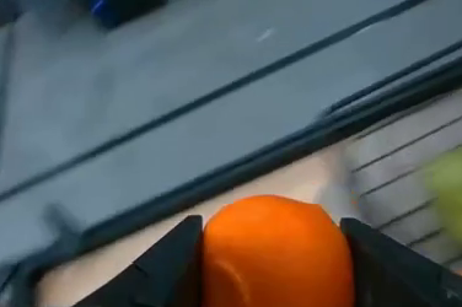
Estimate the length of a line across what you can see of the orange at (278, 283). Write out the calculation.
True size ≈ 3.4 cm
Opposite edges: (203, 281), (353, 286)
Size in pixels = √((353 − 203)² + (286 − 281)²) = 150 px
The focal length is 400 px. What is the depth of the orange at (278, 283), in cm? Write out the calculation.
Distance from the camera = focal length × true size / size in pixels = 400 × 3.4 / 150 = 9.1 cm
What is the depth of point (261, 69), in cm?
189.5
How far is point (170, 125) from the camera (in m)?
1.810
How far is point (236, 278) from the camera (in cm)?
8.5
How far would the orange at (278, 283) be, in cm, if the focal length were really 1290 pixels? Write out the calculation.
Distance from the camera = focal length × true size / size in pixels = 1290 × 3.4 / 150 = 29.2 cm
